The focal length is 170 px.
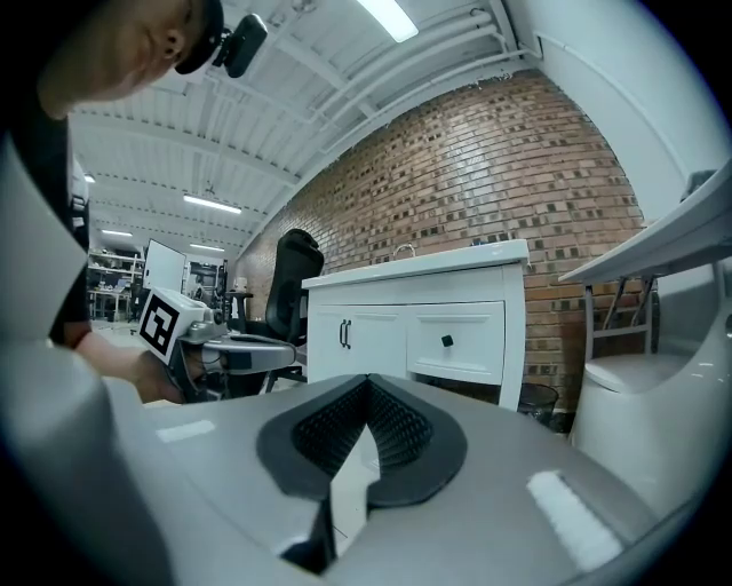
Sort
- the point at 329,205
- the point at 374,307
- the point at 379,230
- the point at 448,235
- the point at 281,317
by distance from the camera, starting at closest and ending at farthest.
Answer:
1. the point at 374,307
2. the point at 448,235
3. the point at 281,317
4. the point at 379,230
5. the point at 329,205

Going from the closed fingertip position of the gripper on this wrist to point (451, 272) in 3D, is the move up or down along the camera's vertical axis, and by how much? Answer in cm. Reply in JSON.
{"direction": "up", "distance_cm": 10.5}

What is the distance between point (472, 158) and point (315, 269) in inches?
51.57

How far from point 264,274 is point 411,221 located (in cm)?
318.4

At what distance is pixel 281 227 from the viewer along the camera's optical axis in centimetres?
276.3

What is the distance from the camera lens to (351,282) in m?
0.72

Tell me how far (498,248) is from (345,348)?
673 millimetres

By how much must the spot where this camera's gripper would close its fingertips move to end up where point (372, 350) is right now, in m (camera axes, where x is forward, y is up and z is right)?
(0.540, -0.179, 0.022)

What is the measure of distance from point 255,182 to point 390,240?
3.15 m

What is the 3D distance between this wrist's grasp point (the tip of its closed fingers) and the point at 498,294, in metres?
0.45

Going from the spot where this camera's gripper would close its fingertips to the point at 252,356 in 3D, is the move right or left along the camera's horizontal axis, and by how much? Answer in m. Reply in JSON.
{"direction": "left", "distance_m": 0.118}

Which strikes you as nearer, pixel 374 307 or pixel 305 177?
pixel 374 307

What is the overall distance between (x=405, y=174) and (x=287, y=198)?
2478 millimetres

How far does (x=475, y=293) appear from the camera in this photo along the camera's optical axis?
42.8cm

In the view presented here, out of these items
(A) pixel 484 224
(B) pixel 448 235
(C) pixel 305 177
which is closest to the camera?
(A) pixel 484 224

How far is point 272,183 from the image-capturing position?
8.892ft

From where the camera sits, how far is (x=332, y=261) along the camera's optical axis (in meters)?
1.64

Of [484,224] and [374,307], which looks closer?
[374,307]

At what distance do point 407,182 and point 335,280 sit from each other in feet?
3.09

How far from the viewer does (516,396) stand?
320 millimetres

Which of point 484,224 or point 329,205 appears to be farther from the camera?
point 329,205

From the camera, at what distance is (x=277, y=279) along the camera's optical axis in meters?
1.01

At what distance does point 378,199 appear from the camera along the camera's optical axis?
1.31m

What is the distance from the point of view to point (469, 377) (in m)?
0.41

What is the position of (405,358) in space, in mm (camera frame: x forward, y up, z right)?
(550, -228, 124)

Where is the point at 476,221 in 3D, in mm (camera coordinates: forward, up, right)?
(824, 381, 594)

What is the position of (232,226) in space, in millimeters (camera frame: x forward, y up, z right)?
(3982, 1824, -3821)
